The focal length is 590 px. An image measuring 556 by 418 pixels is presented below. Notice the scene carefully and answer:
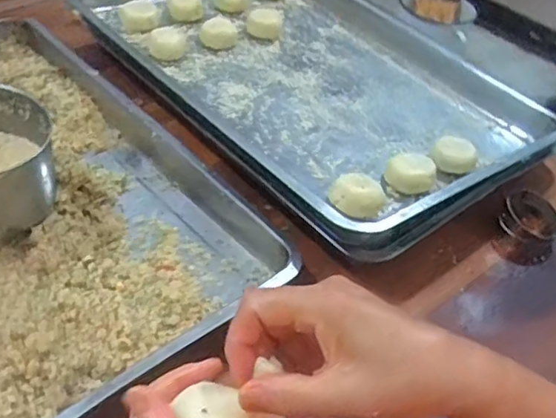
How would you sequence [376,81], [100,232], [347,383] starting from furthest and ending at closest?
[376,81] → [100,232] → [347,383]

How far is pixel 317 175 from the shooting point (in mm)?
647

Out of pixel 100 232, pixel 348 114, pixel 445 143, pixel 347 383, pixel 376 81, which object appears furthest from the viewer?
pixel 376 81

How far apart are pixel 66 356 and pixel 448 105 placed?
60.0 centimetres

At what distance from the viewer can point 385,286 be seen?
58.8 cm

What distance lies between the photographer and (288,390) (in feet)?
0.968

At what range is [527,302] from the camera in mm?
612

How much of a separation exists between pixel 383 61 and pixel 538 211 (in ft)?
1.102

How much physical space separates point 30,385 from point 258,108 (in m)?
0.431

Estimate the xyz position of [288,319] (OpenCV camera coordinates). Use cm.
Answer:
(0.6, 5.8, 30.6)

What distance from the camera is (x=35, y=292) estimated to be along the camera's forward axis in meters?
0.511

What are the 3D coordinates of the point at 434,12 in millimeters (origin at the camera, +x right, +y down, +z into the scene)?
(311, -389, 1184)

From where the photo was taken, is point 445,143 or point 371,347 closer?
point 371,347

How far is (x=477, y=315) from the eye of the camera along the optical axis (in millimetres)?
594

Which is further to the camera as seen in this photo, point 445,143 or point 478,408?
point 445,143

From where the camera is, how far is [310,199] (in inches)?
21.42

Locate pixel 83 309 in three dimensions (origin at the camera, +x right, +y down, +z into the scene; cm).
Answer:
(-17.1, 8.8, 51.0)

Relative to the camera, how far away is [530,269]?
0.632m

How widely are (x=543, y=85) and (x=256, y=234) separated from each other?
847mm

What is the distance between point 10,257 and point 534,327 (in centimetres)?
51.8

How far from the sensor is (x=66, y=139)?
27.03 inches

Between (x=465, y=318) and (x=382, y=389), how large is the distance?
0.329 m

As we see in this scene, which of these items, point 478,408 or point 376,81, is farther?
point 376,81
